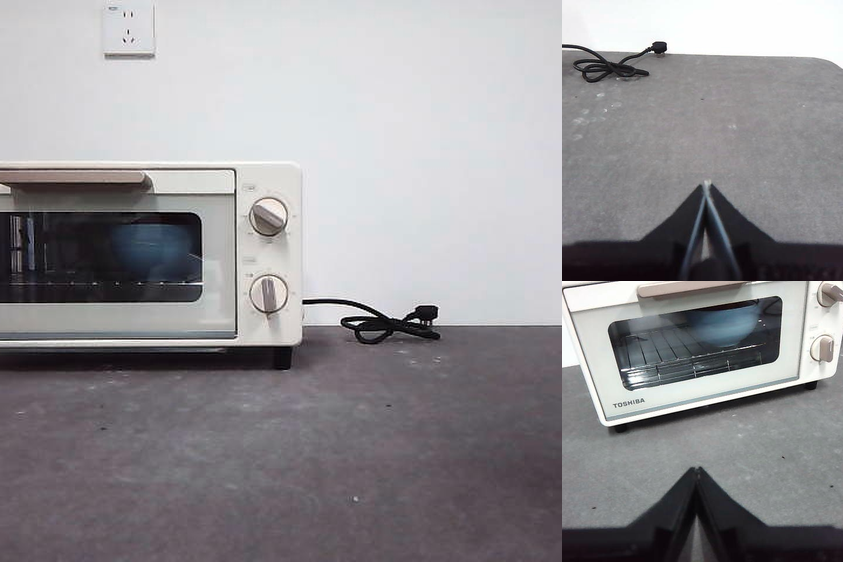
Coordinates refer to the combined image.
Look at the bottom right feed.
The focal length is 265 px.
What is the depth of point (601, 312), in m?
0.30
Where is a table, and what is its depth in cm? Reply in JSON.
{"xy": [785, 456], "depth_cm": 31.7}
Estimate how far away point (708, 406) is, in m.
0.44
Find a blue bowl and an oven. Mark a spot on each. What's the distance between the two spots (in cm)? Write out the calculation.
Blue bowl: pixel (724, 325), depth ≈ 34.4 cm
Oven: pixel (591, 357), depth ≈ 32.4 cm
Gap in the image plane ≈ 16.8 cm
Depth gap = 34.4 - 32.4 = 2.0 cm
Distance = √(gap in the image plane² + depth gap²) = √(16.8² + 2.0²) = 16.9 cm
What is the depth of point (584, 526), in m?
0.26
